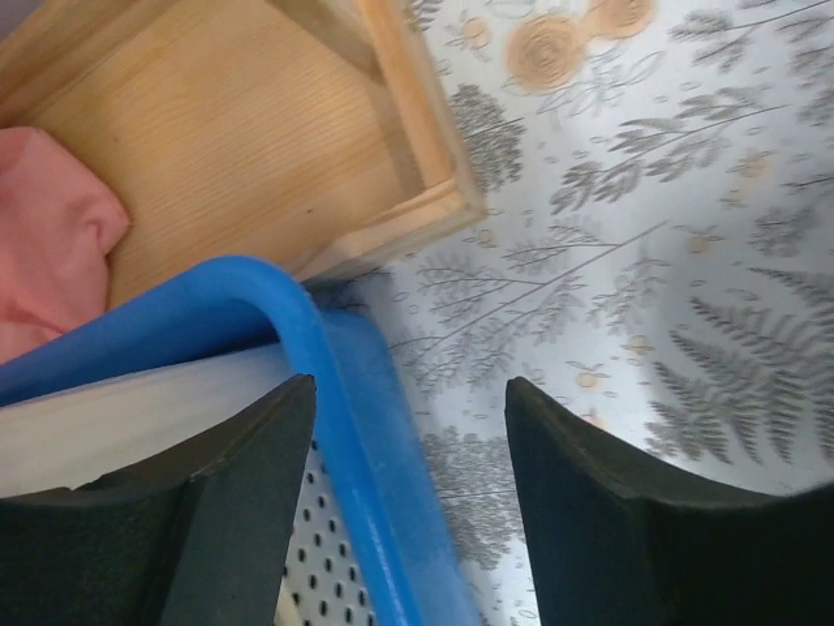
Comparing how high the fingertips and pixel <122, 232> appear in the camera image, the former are lower.
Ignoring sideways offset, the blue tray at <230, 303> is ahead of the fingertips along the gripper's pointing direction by 5.9 centimetres.
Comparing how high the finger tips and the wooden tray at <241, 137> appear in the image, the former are lower.
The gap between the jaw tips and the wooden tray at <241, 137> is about 26.0 centimetres.
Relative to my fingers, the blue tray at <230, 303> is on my left.
